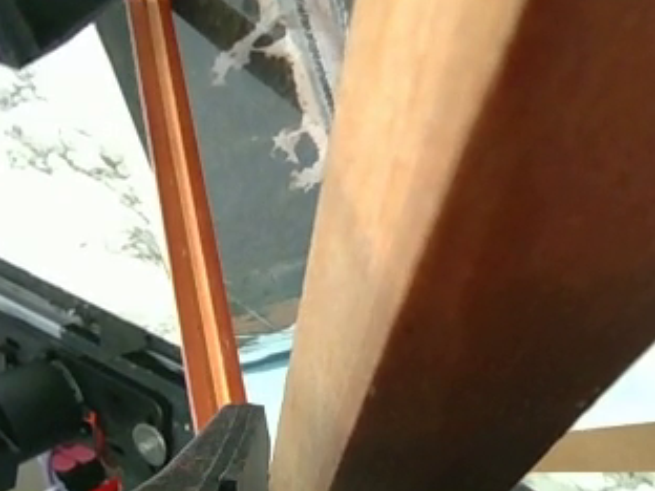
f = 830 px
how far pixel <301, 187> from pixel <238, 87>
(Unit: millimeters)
Around 59 mm.
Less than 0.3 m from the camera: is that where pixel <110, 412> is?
no
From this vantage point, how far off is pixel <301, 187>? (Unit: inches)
Depth: 16.1 in.
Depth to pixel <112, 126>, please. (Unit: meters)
Depth: 0.487 m.
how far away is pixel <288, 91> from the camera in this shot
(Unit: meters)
0.400 m.
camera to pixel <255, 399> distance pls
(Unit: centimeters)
About 47.2 cm from the camera.
